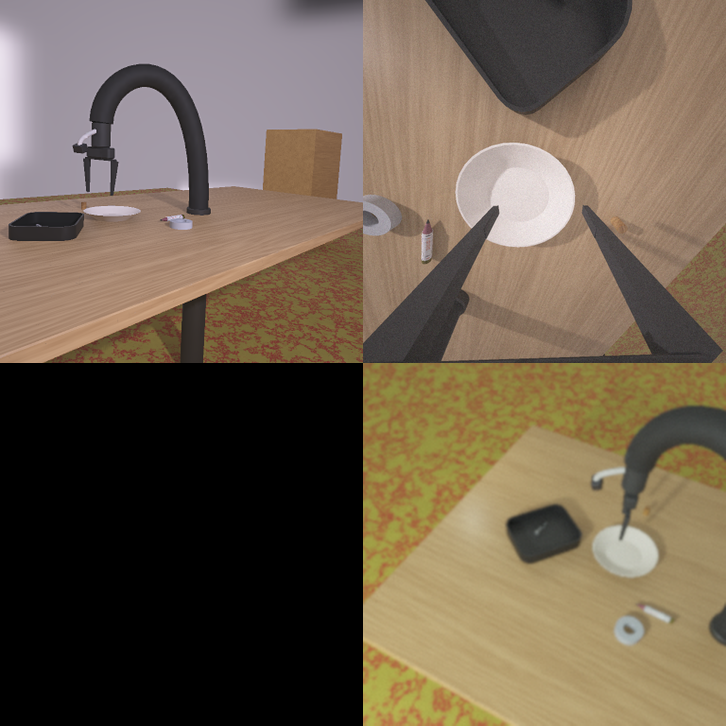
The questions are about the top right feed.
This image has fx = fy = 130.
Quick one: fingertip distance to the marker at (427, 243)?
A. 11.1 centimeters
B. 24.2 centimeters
B.
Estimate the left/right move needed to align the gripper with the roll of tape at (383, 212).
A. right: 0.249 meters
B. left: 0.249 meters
B.
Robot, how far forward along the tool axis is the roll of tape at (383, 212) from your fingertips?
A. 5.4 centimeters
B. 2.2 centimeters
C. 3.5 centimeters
A.
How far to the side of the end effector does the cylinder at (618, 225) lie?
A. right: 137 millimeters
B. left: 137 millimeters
A.
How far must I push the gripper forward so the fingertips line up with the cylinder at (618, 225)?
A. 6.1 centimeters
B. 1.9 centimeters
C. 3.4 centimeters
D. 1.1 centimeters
A.
